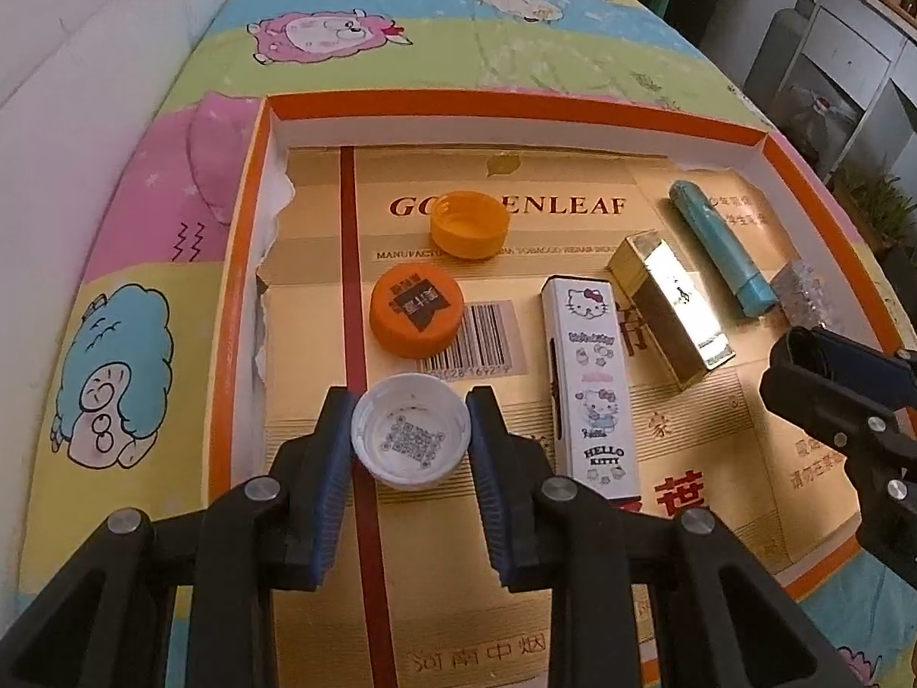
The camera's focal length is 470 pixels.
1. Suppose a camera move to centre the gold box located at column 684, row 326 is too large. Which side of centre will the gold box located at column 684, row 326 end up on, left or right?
Left.
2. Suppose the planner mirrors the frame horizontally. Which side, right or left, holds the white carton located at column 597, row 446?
Left.
